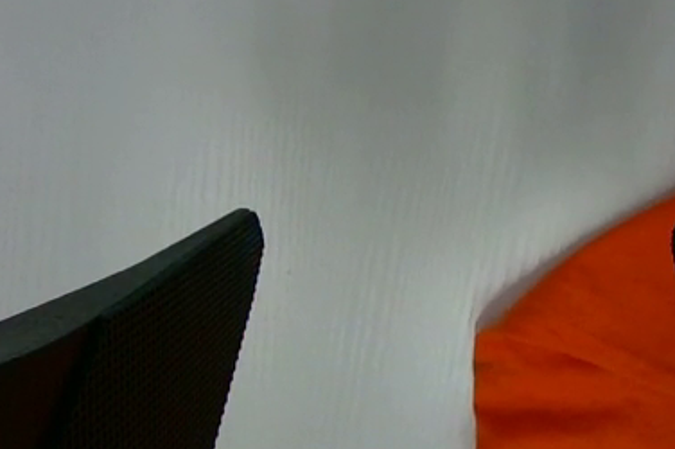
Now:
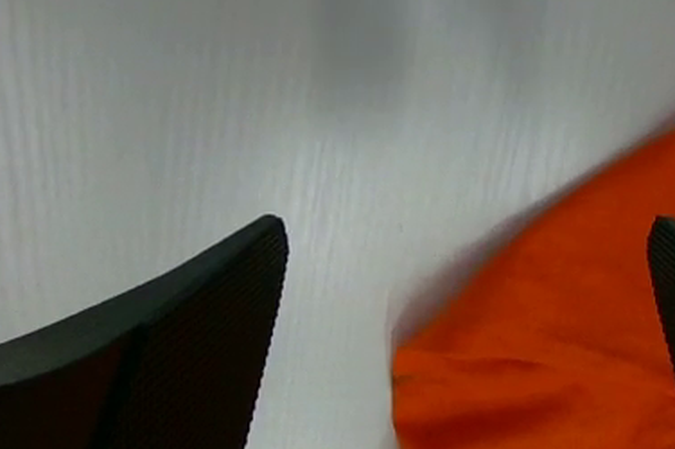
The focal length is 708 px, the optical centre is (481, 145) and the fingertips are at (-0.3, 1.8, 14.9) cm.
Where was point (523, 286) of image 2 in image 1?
[579, 293]
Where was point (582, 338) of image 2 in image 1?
[638, 349]
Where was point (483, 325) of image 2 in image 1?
[542, 319]
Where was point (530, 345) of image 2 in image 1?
[588, 347]
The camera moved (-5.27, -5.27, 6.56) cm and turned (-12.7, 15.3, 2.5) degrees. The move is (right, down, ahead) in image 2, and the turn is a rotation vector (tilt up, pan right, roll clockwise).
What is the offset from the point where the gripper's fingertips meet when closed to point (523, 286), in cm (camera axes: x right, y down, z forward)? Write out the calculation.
Same point in image 1: (579, 293)
Lens distortion: small
Without the rotation = (579, 293) rotated by (12.7, -15.3, -2.5) degrees = (391, 133)
Parallax in y = 133 - 286 = -153 px
Pixels from centre = 133 - 145 = -12 px
Depth = (focal length × move down - pixels from centre × move ahead) / parallax = (708 × (-5.27) - (-12) × 6.56) / (-153) = (-3731.16 - (-78.72)) / (-153) = -3652.44 / (-153) = 23.9 cm
Right of the camera = (x - centre x) × depth / focal length = (523 - 481) × 23.9 / 708 = 1.4 cm
Down from the camera = (y - centre y) × depth / focal length = (286 - 145) × 23.9 / 708 = 4.8 cm
From the fingertips = (right, down, depth) - fingertips = (1.4, 4.8, 23.9) - (-0.3, 1.8, 14.9) = (1.7, 3.0, 9.0) cm
Would the fingertips close on that exact spot? no
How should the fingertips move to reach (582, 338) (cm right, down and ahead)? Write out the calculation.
Same point in image 1: (638, 349)
Lens distortion: small
Without the rotation = (638, 349) rotated by (12.7, -15.3, -2.5) degrees = (448, 181)
Parallax in y = 181 - 338 = -157 px
Pixels from centre = 181 - 145 = 36 px
Depth = (focal length × move down - pixels from centre × move ahead) / parallax = (708 × (-5.27) - 36 × 6.56) / (-157) = (-3731.16 - 236.16) / (-157) = -3967.32 / (-157) = 25.3 cm
Right of the camera = (x - centre x) × depth / focal length = (582 - 481) × 25.3 / 708 = 3.6 cm
Down from the camera = (y - centre y) × depth / focal length = (338 - 145) × 25.3 / 708 = 6.9 cm
From the fingertips = (right, down, depth) - fingertips = (3.6, 6.9, 25.3) - (-0.3, 1.8, 14.9) = (3.9, 5.1, 10.4) cm
Would the fingertips close on that exact spot? no
